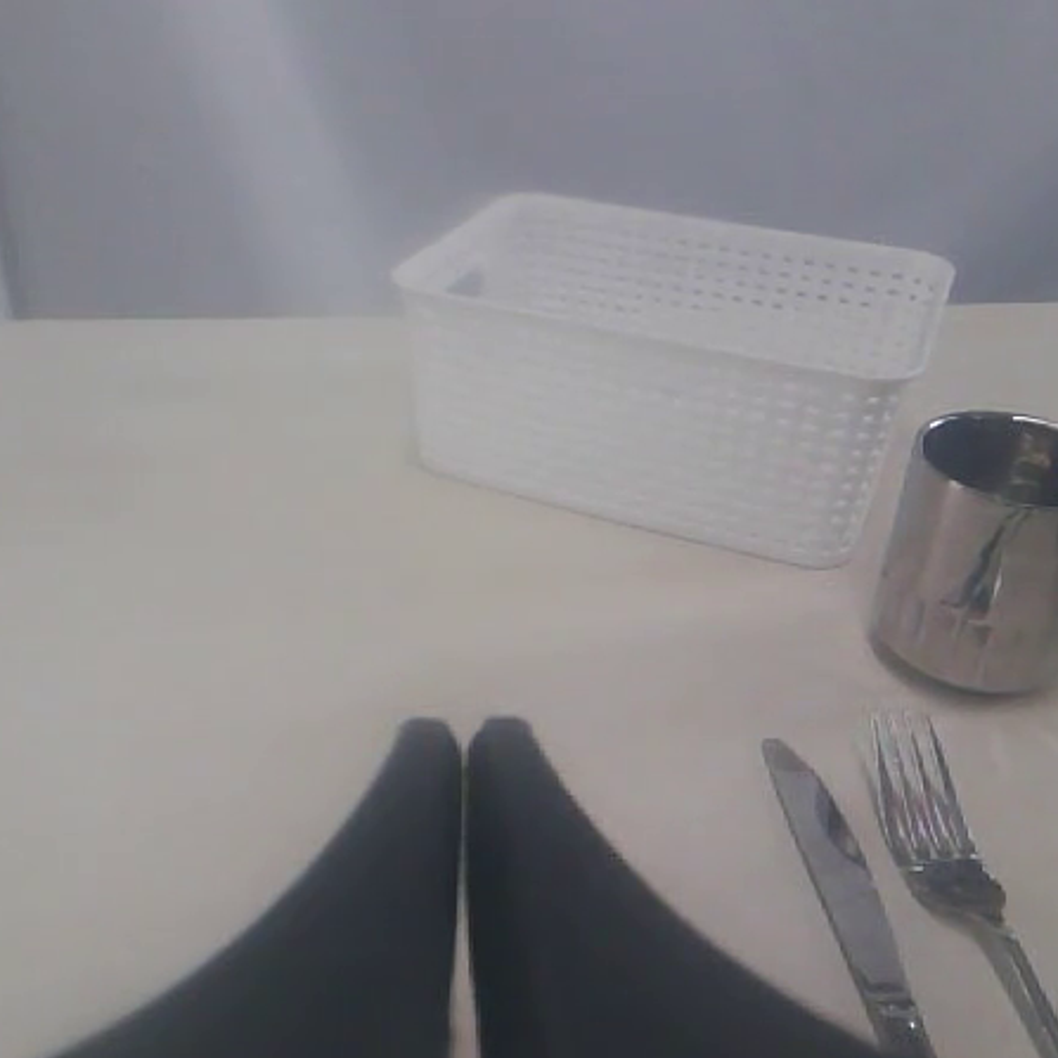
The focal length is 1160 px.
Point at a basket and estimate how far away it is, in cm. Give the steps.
Location: (666, 365)
Edge pixels: (409, 340), (896, 414)
Span in pixels = sqrt((896 - 409)^2 + (414 - 340)^2) = 493 px
Actual span: about 19.8 cm
Distance = focal length * actual span / span in pixels = 1160 * 19.8 / 493 = 46.6 cm
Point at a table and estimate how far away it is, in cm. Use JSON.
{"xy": [76, 595], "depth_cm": 45.8}
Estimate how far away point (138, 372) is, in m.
0.631
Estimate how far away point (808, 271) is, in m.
0.551
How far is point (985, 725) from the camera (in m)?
0.402
